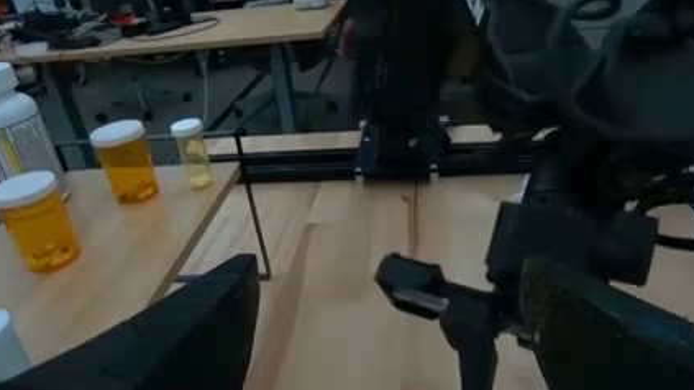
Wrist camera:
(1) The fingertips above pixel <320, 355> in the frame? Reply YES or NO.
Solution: YES
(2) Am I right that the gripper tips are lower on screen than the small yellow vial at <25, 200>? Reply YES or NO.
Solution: YES
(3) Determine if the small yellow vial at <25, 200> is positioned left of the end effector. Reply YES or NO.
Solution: YES
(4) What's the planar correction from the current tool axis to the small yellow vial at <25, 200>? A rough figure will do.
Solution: 24 centimeters left and 8 centimeters down
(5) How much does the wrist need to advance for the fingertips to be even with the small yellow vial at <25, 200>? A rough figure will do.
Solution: About 25 centimeters
